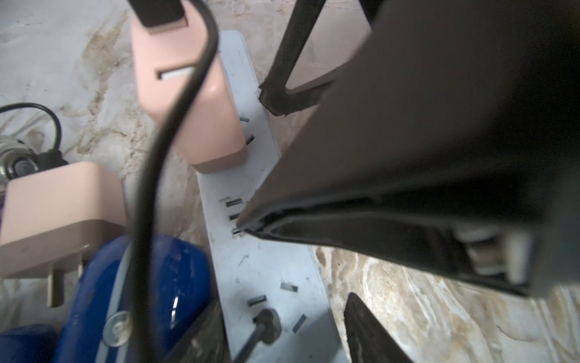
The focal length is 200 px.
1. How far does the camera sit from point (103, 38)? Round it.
The depth is 6 inches.
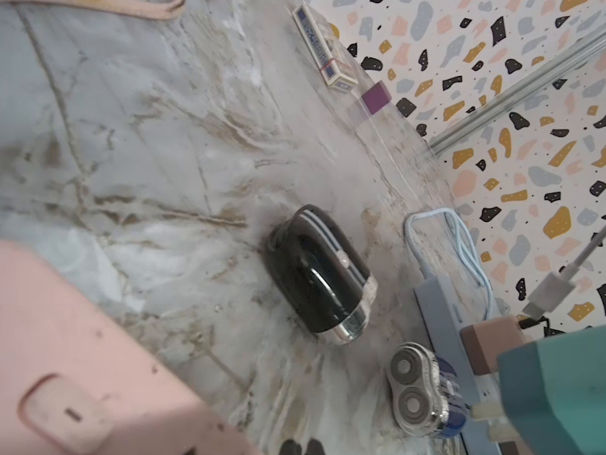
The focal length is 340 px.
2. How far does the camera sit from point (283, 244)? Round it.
The depth is 7 inches.
